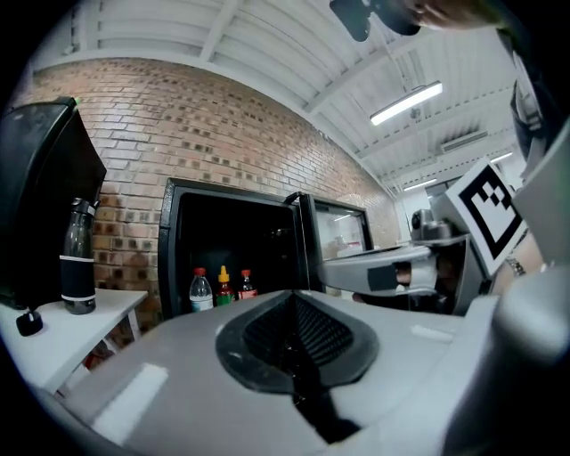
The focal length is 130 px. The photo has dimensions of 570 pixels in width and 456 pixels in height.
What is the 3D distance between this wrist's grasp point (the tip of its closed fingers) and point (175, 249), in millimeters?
256

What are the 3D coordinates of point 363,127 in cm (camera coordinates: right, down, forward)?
(139.6, -181.3, 199.2)

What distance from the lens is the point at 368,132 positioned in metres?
2.08

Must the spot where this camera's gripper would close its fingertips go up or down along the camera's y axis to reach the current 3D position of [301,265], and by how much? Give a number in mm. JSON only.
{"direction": "down", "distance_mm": 69}

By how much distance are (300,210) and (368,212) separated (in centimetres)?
203.8

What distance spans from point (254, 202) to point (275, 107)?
1.41 m

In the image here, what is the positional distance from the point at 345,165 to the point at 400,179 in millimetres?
2827

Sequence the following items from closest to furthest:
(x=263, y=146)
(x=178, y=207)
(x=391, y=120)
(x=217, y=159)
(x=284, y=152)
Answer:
(x=178, y=207), (x=217, y=159), (x=263, y=146), (x=284, y=152), (x=391, y=120)

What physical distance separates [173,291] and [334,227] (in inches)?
19.72

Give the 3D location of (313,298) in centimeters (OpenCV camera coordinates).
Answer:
(1.8, 5.3, 9.0)

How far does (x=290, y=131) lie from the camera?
46.77 inches

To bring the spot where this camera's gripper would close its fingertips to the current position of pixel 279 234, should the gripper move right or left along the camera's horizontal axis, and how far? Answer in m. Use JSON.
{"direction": "left", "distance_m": 0.038}

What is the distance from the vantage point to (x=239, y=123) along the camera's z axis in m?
0.82

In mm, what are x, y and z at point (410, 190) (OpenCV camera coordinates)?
(3616, -1049, 3150)

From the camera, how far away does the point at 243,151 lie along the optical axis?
80.5cm

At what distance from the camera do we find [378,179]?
10.462ft

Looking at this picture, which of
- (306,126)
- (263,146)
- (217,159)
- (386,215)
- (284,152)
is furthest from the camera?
(386,215)

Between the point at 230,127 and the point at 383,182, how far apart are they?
407.1 cm

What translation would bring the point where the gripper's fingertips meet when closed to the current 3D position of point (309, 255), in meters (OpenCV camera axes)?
(0.053, 0.033, 0.274)

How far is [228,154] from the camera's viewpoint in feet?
2.41

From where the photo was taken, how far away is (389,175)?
125.45 inches

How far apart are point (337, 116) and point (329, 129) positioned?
266mm

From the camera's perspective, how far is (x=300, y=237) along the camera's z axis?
421 mm

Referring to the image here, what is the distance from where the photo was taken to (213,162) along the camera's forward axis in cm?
66.5

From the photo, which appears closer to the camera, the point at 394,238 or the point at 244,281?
the point at 244,281

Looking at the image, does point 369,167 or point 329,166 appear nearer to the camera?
point 329,166

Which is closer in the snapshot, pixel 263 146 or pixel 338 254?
pixel 338 254
